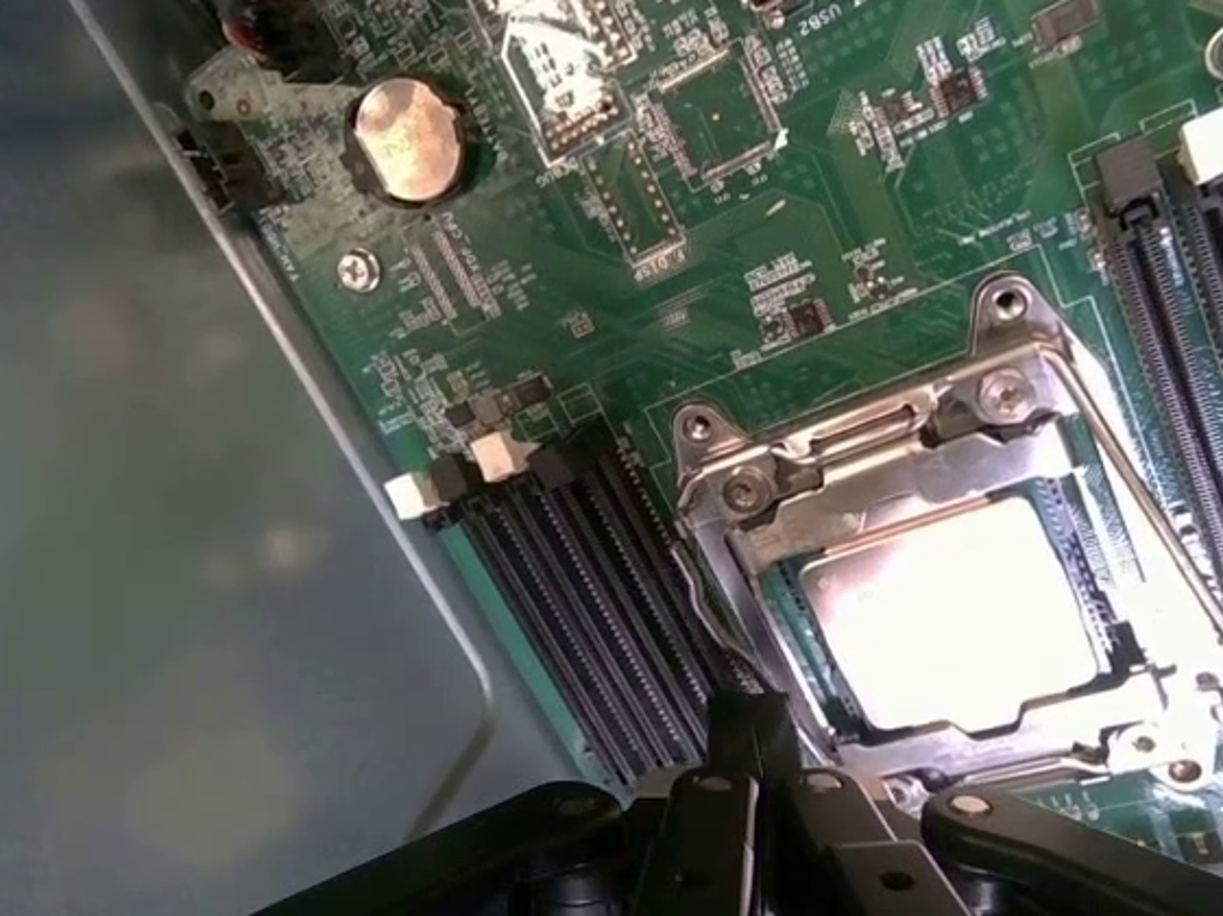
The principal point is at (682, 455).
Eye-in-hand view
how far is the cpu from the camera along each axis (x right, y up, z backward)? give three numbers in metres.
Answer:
(0.051, -0.027, -0.147)
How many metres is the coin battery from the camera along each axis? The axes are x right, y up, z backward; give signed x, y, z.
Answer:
(-0.047, 0.053, -0.145)
